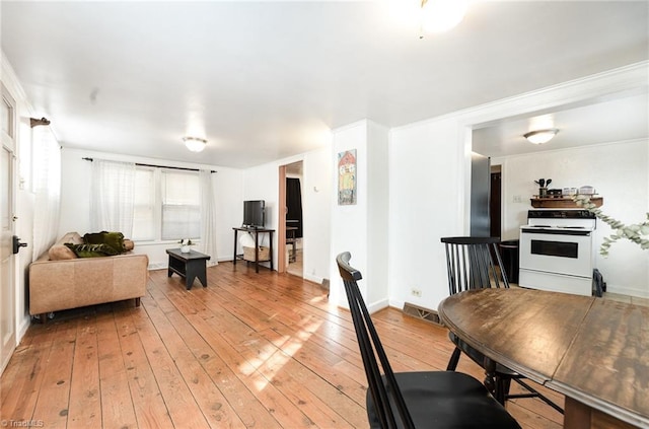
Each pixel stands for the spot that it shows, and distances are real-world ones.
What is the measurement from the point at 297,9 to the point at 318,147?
2903 millimetres

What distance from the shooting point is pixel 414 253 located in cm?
310

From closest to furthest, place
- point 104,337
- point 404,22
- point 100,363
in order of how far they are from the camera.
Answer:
point 404,22 → point 100,363 → point 104,337

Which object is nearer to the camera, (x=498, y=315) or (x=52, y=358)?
(x=498, y=315)

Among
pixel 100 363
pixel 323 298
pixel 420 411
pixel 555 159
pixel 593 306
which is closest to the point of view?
pixel 420 411

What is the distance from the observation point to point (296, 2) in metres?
1.33

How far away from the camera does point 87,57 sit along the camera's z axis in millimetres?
1816

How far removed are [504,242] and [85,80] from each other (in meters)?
5.79

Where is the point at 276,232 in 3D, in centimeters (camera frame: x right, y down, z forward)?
(-98, 37, 531)

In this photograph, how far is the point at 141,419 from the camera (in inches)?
57.7

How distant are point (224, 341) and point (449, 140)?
3022 millimetres

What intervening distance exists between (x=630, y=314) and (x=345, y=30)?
1942mm

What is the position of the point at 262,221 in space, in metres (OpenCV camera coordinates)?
(-1.28, 0.15, 5.35)

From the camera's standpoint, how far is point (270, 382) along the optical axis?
1.80 meters

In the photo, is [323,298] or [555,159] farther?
[555,159]

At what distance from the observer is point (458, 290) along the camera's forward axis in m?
1.90

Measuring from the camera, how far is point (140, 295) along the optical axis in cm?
315

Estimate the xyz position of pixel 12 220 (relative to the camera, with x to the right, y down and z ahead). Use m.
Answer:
(-2.44, 0.05, 2.04)

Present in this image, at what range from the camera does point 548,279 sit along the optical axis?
377cm

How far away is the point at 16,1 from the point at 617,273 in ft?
21.8

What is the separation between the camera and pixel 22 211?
2.33 metres

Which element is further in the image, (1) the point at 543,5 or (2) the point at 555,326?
(1) the point at 543,5

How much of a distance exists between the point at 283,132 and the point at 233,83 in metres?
1.31
